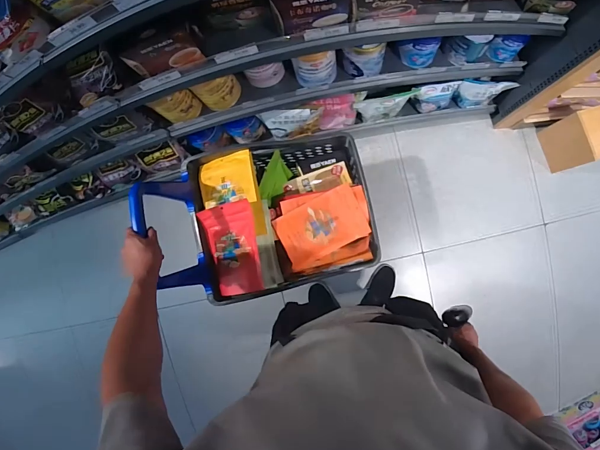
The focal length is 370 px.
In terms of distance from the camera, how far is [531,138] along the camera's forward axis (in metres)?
1.310

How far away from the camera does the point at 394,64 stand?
39.84 inches

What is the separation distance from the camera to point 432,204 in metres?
1.383

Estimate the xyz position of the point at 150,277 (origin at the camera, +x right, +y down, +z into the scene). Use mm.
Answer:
(-259, 86, 584)

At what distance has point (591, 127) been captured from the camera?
97.7 centimetres

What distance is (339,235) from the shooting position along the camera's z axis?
0.941 metres

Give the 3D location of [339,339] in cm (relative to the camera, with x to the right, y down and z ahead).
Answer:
(4.7, 13.8, 42.1)

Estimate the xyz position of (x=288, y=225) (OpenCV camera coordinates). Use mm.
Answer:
(-28, 1, 936)

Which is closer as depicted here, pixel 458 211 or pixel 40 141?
pixel 40 141

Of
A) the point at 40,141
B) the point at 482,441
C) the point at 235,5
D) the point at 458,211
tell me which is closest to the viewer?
the point at 482,441

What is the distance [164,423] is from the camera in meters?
0.342

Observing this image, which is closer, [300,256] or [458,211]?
[300,256]

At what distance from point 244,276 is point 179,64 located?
51.9 centimetres

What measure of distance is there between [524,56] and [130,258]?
48.55 inches

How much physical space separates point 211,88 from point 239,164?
0.242 metres

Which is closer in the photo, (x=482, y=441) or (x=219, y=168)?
(x=482, y=441)

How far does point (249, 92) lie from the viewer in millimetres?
1130

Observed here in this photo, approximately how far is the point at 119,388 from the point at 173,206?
0.583 metres

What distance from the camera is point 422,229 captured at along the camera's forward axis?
139.1cm

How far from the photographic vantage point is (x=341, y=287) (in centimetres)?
141.5

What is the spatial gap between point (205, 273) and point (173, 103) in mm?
476

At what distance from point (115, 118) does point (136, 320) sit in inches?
26.54

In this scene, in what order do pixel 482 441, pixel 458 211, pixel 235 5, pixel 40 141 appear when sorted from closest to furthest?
pixel 482 441 < pixel 235 5 < pixel 40 141 < pixel 458 211
